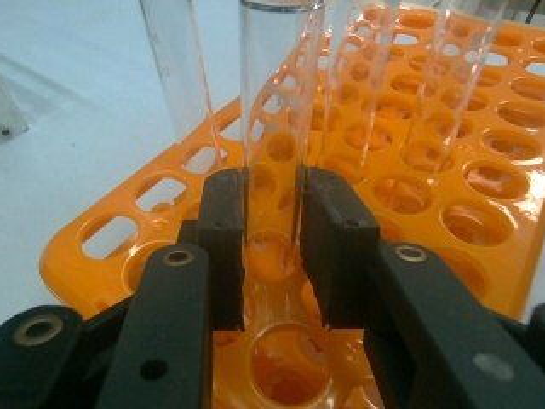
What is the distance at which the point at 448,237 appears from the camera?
11.2 centimetres

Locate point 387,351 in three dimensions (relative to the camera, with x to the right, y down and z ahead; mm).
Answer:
(21, 28, 71)

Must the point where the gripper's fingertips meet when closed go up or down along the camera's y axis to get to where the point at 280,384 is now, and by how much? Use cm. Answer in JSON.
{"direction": "down", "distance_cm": 3.7}

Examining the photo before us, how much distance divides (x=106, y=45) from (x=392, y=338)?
352mm

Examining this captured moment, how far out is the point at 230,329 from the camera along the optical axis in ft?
0.270

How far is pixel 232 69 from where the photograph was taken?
0.287 metres

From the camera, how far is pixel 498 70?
7.02 inches

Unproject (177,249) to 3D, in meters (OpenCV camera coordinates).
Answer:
(-0.019, 0.009, 0.073)

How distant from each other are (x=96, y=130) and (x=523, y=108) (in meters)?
0.232

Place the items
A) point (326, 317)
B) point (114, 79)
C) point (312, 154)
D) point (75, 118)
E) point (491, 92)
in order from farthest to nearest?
point (114, 79)
point (75, 118)
point (491, 92)
point (312, 154)
point (326, 317)

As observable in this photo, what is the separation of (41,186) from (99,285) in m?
0.132

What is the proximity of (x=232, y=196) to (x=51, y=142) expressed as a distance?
0.197 metres

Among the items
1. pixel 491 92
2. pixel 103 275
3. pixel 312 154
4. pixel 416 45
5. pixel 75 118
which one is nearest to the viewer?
pixel 103 275

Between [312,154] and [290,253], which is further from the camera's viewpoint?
[312,154]

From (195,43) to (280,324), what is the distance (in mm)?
83

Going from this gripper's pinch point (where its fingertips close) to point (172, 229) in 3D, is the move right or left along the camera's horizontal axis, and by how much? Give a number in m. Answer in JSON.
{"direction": "left", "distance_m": 0.031}

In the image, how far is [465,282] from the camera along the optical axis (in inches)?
4.19

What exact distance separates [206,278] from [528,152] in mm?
131

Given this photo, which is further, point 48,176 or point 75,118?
point 75,118

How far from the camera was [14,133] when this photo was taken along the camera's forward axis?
230mm

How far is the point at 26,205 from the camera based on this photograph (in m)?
0.189

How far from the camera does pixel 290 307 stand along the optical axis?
0.282ft

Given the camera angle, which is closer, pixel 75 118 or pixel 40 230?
pixel 40 230

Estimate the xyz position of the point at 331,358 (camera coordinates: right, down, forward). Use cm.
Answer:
(1.3, 3.4, 8.2)

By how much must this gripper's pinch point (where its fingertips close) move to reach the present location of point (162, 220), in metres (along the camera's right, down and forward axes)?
(-0.035, -0.001, 0.004)

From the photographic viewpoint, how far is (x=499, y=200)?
4.78 inches

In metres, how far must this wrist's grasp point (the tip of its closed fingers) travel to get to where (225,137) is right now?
0.052
